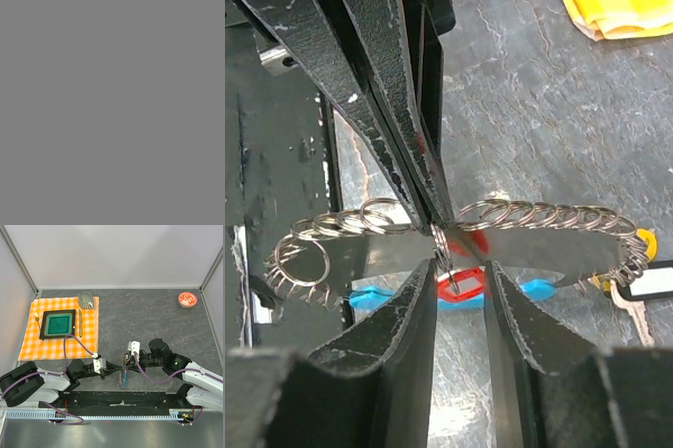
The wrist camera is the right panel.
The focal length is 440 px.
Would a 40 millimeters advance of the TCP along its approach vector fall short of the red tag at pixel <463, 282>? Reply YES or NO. NO
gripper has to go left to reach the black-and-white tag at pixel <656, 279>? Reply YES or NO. NO
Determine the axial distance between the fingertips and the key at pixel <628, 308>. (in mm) Approximately 43 millimeters
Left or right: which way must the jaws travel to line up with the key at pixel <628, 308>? Right
